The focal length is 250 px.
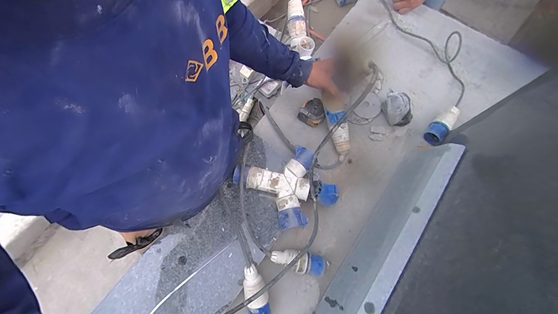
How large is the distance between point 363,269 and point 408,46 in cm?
64.6

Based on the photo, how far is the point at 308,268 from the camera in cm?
52.3

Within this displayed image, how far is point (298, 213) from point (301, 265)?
110mm

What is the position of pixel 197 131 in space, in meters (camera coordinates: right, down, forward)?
(-0.108, -0.034, 0.324)

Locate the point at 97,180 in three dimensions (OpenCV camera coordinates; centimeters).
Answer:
(-16.6, 2.1, 22.5)

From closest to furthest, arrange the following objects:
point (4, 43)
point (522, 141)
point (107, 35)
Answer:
point (4, 43) < point (107, 35) < point (522, 141)

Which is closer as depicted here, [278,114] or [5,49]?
[5,49]

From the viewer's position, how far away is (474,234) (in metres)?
0.326

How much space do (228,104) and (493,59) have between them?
84.5 centimetres

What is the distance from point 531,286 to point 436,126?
1.621 feet

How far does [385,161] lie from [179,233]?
540 mm

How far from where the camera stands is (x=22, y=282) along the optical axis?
0.976ft

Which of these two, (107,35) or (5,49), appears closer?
(5,49)

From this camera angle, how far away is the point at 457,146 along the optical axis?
49.5 cm

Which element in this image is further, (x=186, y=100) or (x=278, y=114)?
(x=278, y=114)

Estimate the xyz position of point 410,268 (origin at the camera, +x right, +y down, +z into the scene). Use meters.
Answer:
(0.217, 0.184, 0.405)

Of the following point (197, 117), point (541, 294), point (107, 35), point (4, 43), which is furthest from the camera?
point (197, 117)

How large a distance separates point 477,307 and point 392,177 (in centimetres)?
37.4

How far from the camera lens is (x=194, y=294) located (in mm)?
518

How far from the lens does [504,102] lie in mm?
458

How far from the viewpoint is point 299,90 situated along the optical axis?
0.705m

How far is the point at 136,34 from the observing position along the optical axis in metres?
0.188

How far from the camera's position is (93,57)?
0.549 ft
